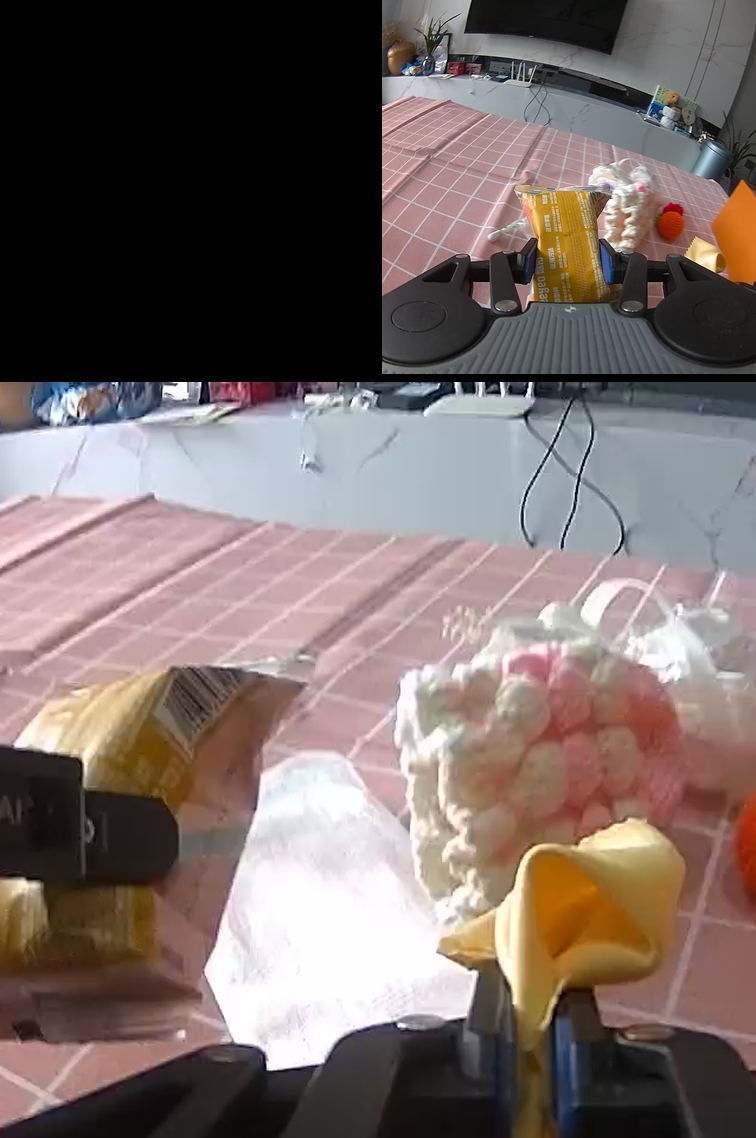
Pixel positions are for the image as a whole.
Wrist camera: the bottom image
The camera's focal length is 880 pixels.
**Depth estimate for the packet located at (72, 940), please. (in centimetres) No need to be exact.**
around 16 cm

**Report the depth value at the white pouch located at (714, 681). (in centimetres) No need to be exact.**
around 29 cm

**Along the viewing direction, how far away is the white-and-pink crochet bag located at (541, 752), in centimetres? No need to be exact.**
around 24 cm

